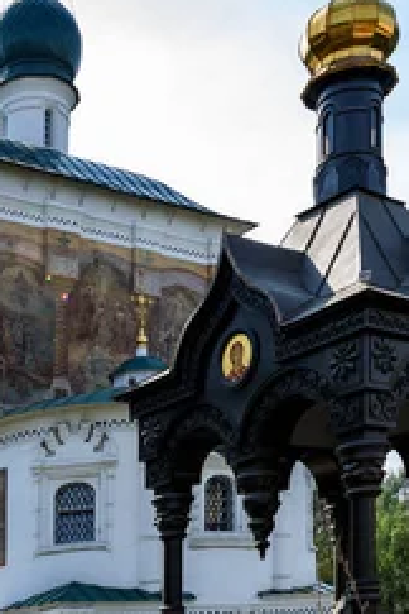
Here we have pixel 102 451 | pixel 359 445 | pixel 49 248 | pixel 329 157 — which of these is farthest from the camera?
pixel 49 248

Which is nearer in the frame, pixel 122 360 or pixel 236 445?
pixel 236 445

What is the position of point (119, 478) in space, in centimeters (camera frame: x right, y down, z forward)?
(-151, 307, 2155)

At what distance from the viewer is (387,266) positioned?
1031cm

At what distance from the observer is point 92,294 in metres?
27.0

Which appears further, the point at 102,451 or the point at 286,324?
the point at 102,451

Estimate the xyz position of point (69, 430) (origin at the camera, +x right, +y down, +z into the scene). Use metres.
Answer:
(-2.44, 2.23, 21.74)

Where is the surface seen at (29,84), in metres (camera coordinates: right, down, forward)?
(-4.35, -5.48, 30.20)

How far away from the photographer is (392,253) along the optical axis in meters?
10.5

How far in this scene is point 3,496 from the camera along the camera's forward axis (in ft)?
73.7

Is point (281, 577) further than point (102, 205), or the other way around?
point (102, 205)

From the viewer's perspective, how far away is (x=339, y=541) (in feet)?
36.4

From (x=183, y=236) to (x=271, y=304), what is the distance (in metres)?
19.0

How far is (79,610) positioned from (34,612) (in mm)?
1025

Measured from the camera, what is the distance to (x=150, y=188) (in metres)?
29.2

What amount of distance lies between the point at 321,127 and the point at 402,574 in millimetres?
38595

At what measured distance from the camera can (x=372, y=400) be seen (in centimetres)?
918

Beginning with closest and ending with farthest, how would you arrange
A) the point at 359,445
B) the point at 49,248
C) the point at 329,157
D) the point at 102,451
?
the point at 359,445, the point at 329,157, the point at 102,451, the point at 49,248

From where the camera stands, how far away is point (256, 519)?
10.8m

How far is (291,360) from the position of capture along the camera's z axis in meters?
9.96

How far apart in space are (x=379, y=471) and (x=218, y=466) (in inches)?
512

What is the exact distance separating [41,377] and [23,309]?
1.50 metres

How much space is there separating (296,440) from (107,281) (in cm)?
1593
